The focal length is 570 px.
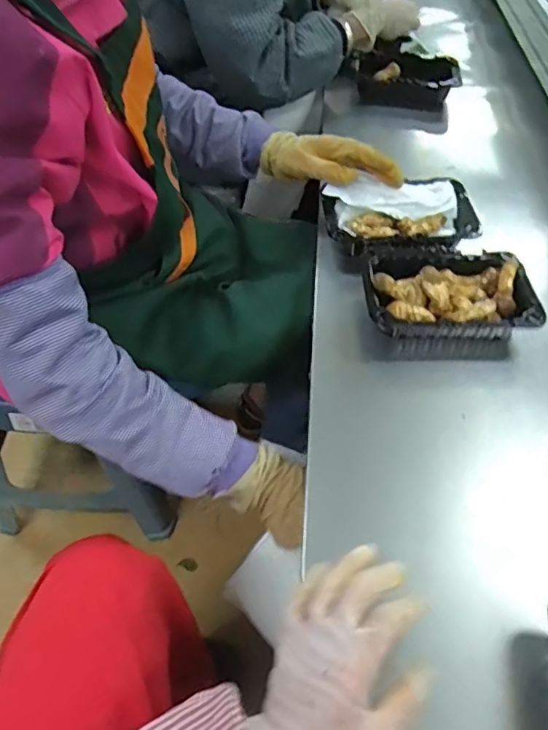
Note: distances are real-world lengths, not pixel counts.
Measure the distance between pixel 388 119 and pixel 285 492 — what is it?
66.6 centimetres

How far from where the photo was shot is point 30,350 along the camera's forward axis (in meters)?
0.458

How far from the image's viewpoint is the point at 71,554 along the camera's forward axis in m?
0.484

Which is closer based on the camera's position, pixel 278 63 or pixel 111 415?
pixel 111 415

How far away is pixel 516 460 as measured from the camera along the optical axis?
21.59 inches

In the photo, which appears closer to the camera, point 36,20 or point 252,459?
point 36,20

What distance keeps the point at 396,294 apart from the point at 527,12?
69.2cm

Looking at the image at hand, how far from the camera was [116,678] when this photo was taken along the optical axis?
40.6 cm

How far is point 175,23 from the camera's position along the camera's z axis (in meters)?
0.839

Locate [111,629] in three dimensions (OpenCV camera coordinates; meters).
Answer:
(-0.121, 0.197, 0.424)

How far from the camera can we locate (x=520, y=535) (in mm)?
536

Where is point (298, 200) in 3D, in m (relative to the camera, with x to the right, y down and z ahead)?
(0.046, -0.310, 1.071)

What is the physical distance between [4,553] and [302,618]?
2.468 ft

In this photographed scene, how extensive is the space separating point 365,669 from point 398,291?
380mm

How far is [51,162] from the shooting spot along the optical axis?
42.5cm

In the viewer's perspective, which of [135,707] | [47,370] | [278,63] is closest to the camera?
[135,707]

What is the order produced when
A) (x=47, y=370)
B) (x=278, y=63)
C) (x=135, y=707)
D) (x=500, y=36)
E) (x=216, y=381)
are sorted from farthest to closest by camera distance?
(x=500, y=36) > (x=278, y=63) > (x=216, y=381) > (x=47, y=370) > (x=135, y=707)

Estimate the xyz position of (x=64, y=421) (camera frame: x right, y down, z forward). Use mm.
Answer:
(-181, 49, 491)

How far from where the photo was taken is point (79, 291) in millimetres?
479

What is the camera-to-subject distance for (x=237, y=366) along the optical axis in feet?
2.246

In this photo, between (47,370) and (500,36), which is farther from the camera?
(500,36)

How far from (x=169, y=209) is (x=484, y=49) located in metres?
0.933

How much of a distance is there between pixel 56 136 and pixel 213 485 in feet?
1.072
